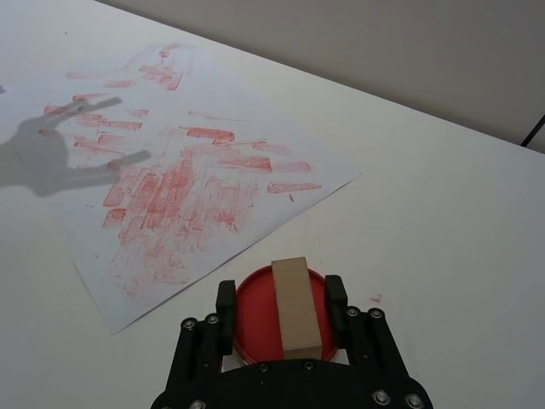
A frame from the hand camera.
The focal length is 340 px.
how much farther is the spot at (445, 124) compared to the spot at (387, 273)
Measure in centimeters. Digits only.
10
how much farther is the spot at (491, 175) compared to the spot at (80, 277)
Measure in centimeters. Digits only.
8
Please tell me the depth of the spot at (177, 123) as seen from the camera. Measure in centimeters. Digits only.
31
How far off is the spot at (25, 83) from whoever took this picture, in centimeters? Digits only.
33
Distance from the spot at (177, 123) to the spot at (25, 83), in centimeters? Digits only.
17
Depth reading at the spot at (427, 160), in centimeters? Digits only.
30
